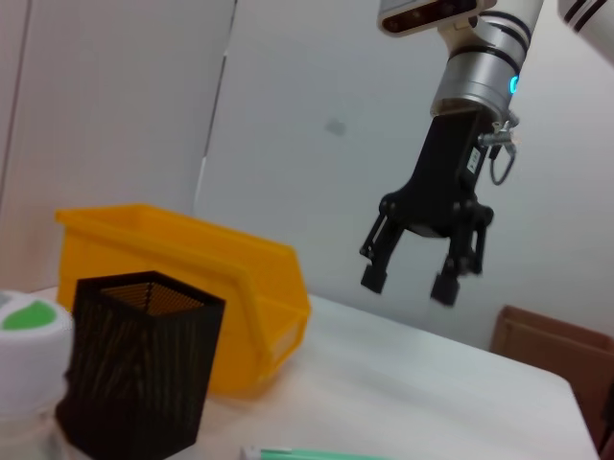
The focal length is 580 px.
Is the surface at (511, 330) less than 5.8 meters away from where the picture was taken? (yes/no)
yes

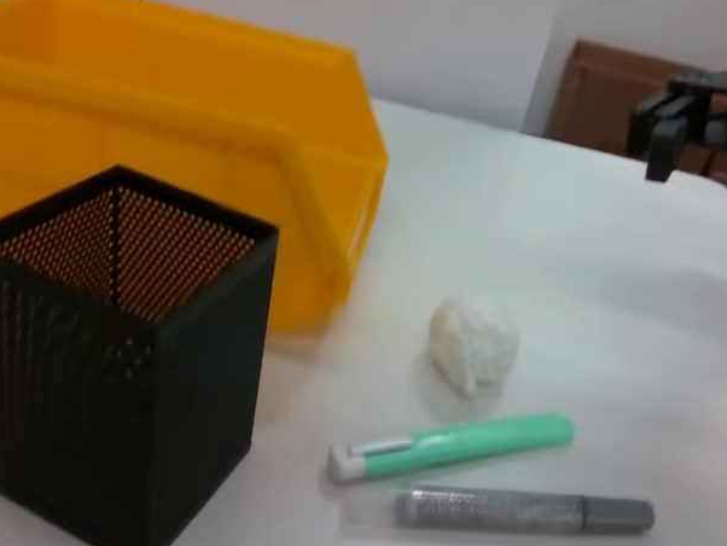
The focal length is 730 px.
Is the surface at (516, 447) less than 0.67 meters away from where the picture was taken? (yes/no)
yes

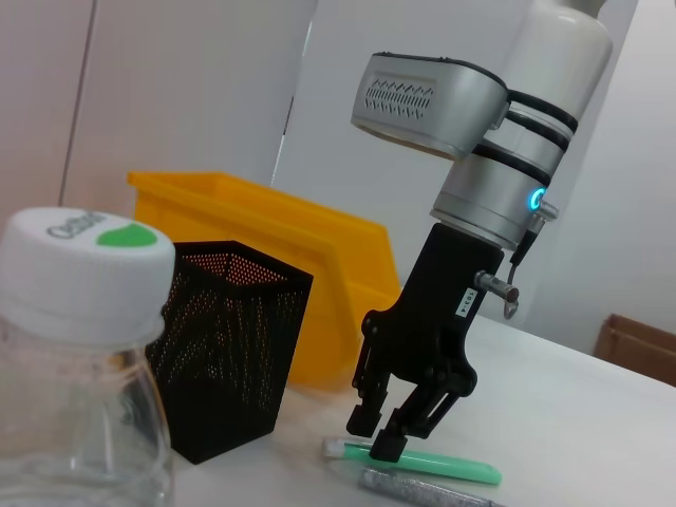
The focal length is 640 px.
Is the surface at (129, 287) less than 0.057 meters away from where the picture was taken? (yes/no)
no

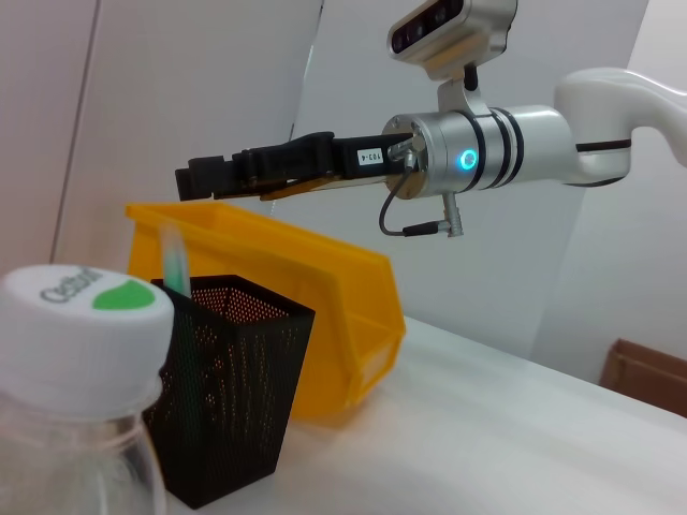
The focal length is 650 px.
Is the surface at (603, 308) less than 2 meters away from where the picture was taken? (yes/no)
no

